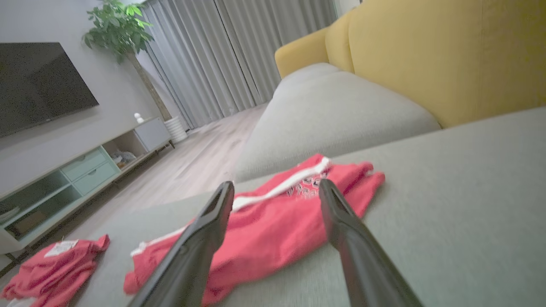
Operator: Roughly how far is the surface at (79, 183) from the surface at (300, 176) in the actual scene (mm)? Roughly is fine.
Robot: Around 2240 mm
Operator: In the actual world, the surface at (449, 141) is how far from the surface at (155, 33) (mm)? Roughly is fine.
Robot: Around 4221 mm
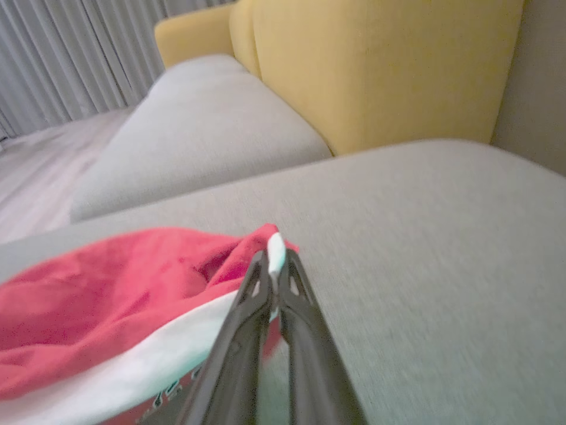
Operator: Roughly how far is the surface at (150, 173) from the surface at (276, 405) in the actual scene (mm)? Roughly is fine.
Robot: Around 534 mm
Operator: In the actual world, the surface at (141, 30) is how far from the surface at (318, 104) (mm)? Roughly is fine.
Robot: Around 3181 mm
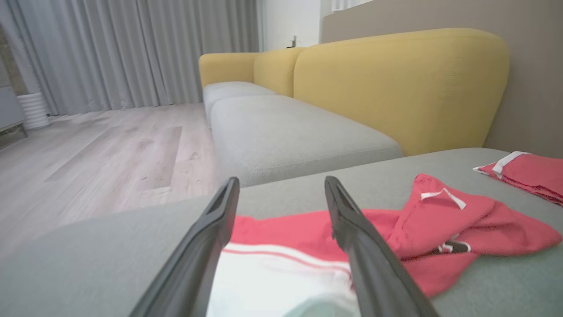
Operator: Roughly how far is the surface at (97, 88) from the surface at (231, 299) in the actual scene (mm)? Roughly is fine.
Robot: Around 3743 mm
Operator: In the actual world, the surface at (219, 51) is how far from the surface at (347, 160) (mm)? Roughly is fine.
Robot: Around 3231 mm
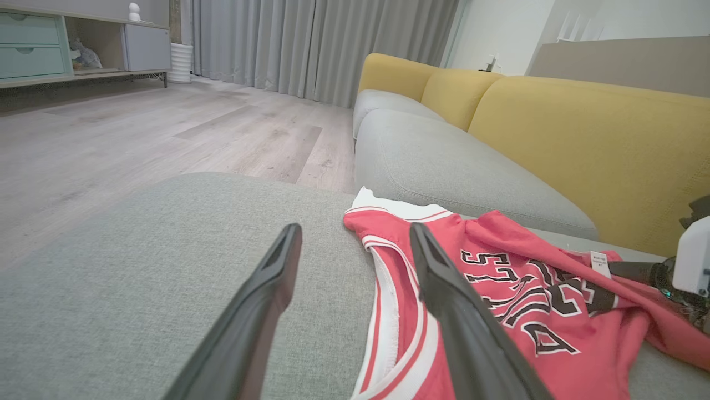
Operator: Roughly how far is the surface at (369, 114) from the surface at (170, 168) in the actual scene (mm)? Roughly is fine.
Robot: Around 969 mm
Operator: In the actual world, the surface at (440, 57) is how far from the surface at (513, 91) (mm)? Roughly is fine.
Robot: Around 2430 mm
